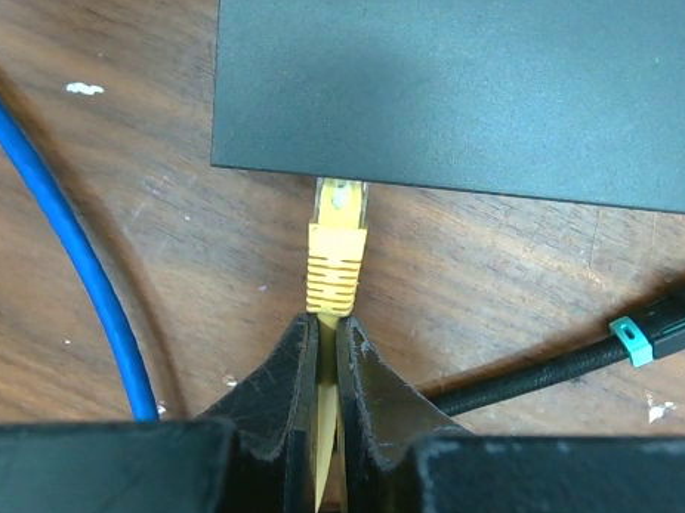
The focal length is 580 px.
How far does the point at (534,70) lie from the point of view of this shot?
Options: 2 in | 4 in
4 in
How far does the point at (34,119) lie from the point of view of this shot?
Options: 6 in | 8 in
6 in
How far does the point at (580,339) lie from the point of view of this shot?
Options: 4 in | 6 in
6 in
